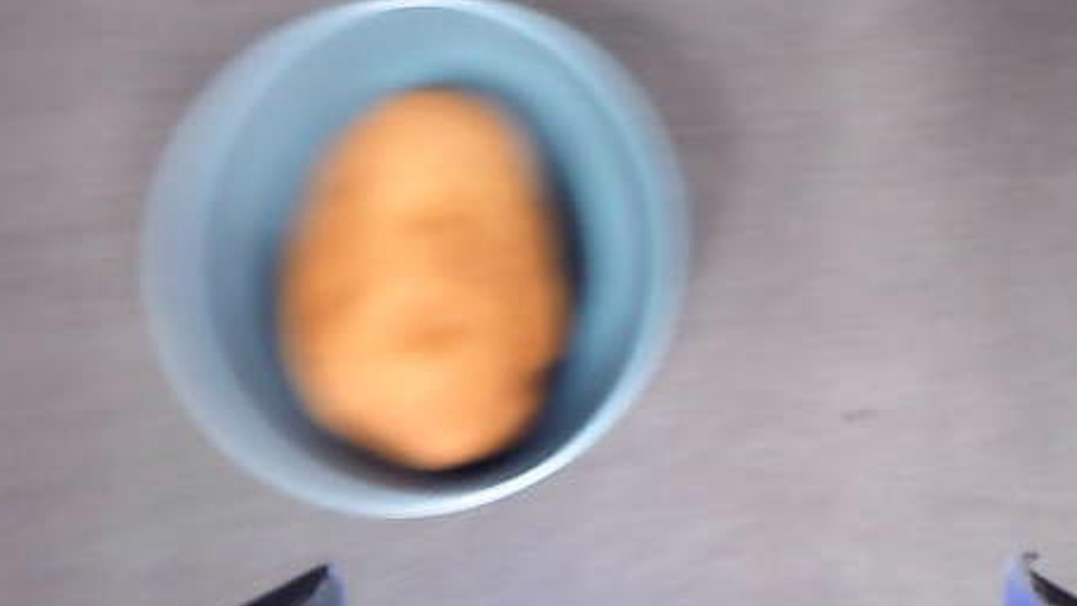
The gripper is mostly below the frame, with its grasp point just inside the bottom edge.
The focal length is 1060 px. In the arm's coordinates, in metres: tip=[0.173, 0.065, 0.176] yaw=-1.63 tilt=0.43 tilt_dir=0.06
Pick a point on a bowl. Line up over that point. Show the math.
Bowl: pixel (415, 249)
Going straight down, the gripper lands at: (715, 510)
Error right in the image ≈ -0.068 m
Error up in the image ≈ 0.062 m
Image right, in the arm's axes = (cos(yaw), sin(yaw)) = (cos(-1.63), sin(-1.63)) = (-0.059, -0.998)
Image up, in the arm's axes = (-sin(yaw), cos(yaw)) = (0.998, -0.059)
Move = error right × image right + error up × image up = -0.068 × (-0.059, -0.998) + 0.062 × (0.998, -0.059) = (0.066, 0.064) m
Target = tip + move = (0.173, 0.065) + (0.066, 0.064) = (0.239, 0.129) m
Distance to move = √(0.066² + 0.064²) = 0.092 m
Lined up before moving (within 0.02 m)? 0.092 ≥ 0.02, so no
